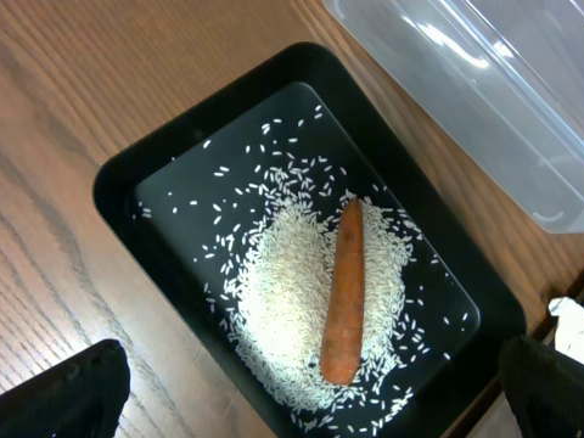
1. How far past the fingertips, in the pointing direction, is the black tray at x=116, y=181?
Estimated 16.6 centimetres.
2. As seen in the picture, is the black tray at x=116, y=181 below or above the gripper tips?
The black tray at x=116, y=181 appears above the gripper tips in the picture.
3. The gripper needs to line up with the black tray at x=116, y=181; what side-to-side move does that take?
Maybe 12.5 centimetres to the left.
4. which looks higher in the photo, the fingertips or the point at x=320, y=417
The fingertips are higher in the photo.
